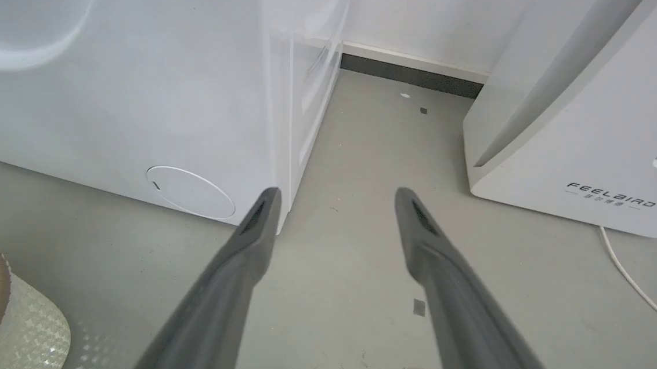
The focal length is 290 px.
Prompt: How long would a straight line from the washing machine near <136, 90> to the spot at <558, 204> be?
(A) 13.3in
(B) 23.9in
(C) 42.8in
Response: B

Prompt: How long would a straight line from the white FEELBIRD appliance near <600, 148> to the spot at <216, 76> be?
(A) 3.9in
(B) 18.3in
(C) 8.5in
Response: B

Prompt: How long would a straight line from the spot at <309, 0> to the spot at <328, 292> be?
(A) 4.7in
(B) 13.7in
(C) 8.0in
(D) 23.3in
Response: B

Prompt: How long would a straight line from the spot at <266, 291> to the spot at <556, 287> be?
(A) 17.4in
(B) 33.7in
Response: A

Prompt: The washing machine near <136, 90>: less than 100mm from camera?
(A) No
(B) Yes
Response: A

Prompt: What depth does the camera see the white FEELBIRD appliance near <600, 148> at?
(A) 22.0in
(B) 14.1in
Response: B

